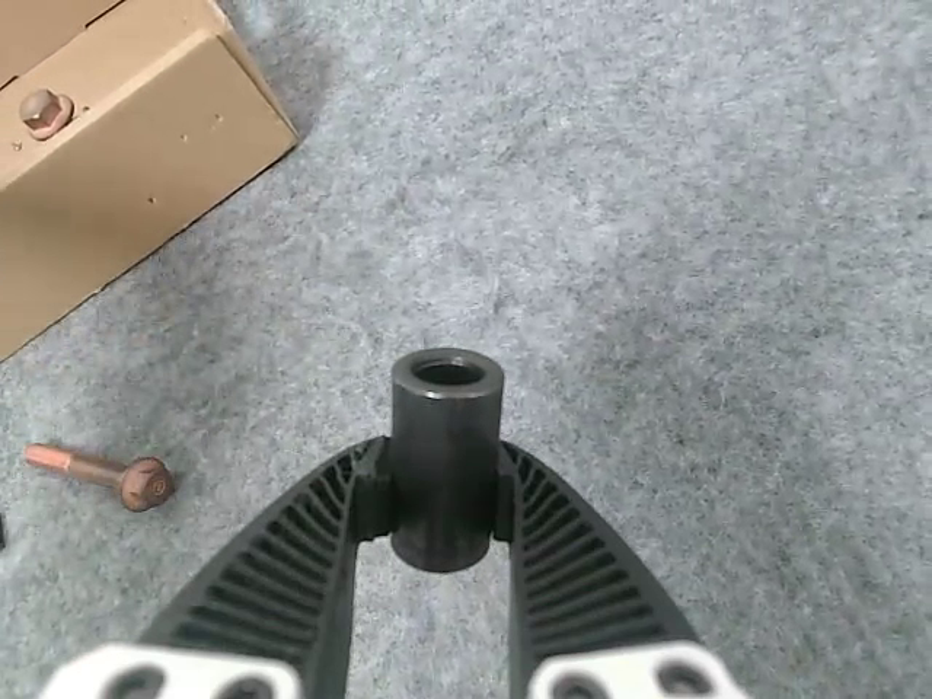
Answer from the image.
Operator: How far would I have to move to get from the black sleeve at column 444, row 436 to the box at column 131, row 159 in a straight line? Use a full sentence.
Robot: Taking depth into account, the black sleeve at column 444, row 436 and the box at column 131, row 159 are 22.4 cm apart.
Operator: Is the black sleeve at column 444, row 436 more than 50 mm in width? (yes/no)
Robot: No.
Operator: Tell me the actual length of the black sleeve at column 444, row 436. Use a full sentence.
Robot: The true length of the black sleeve at column 444, row 436, not its pixel size, is 4.3 cm.
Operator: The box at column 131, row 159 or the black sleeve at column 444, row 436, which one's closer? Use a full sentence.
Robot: Of the black sleeve at column 444, row 436 and the box at column 131, row 159, the lower depth value goes to the black sleeve.
